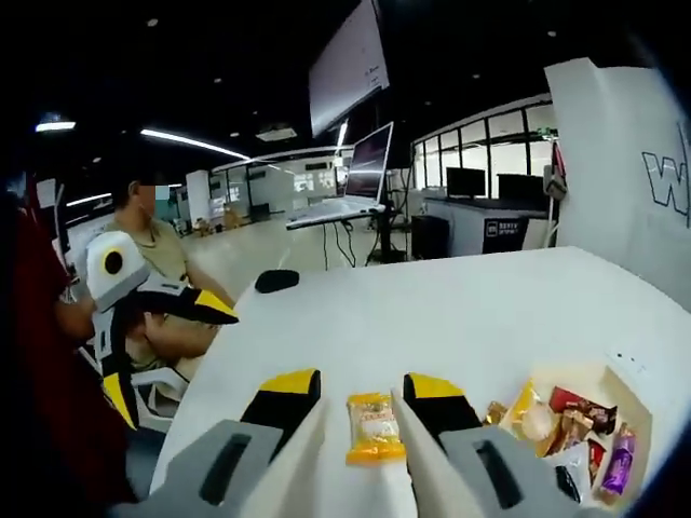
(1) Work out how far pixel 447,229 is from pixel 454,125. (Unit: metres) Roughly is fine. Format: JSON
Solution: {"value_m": 3.19}
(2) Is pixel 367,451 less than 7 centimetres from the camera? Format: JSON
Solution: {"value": false}
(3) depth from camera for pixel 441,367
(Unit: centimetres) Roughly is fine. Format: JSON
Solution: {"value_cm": 23}
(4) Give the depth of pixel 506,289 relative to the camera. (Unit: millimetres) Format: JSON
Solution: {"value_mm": 386}
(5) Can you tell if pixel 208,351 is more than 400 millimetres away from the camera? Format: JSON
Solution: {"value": false}
